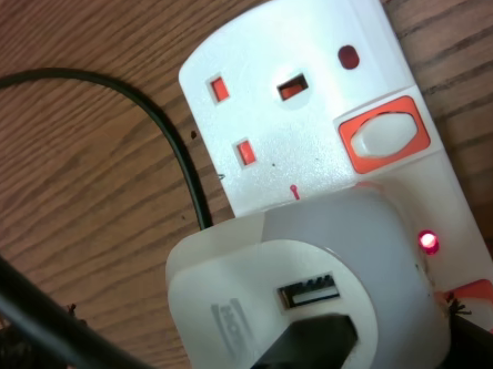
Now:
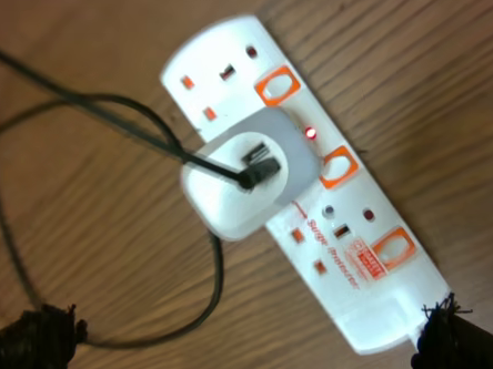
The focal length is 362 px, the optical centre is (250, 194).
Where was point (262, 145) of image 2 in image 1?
[329, 283]
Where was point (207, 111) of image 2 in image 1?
[242, 147]
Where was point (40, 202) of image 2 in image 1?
[13, 198]
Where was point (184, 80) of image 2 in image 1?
[215, 83]
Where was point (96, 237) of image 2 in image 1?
[68, 265]
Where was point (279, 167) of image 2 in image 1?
[357, 340]
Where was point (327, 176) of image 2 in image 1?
hidden
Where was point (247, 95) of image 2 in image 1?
[320, 138]
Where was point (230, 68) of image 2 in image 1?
[300, 79]
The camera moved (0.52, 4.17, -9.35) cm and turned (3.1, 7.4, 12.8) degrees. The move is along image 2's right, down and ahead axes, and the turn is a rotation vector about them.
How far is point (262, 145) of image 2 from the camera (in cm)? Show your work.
Same point in image 1: (329, 283)
Lens distortion: small
With the camera's turn undone = (329, 283) rotated by (-3.1, -7.4, -12.8) degrees = (302, 287)
Shift in y = 287 - 145 = 142 px
Pixels from centre = 287 - 194 = 93 px
Depth = (focal length × move down - pixels from centre × move ahead) / shift = (362 × 4.17 - 93 × (-9.35)) / 142 = (1509.54 - (-869.55)) / 142 = 2379.09 / 142 = 16.8 cm
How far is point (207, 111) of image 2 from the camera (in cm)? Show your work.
Same point in image 1: (242, 147)
Lens distortion: small
With the camera's turn undone = (242, 147) rotated by (-3.1, -7.4, -12.8) degrees = (187, 174)
Shift in y = 174 - 111 = 63 px
Pixels from centre = 174 - 194 = -20 px
Depth = (focal length × move down - pixels from centre × move ahead) / shift = (362 × 4.17 - (-20) × (-9.35)) / 63 = (1509.54 - 187) / 63 = 1322.54 / 63 = 21.0 cm
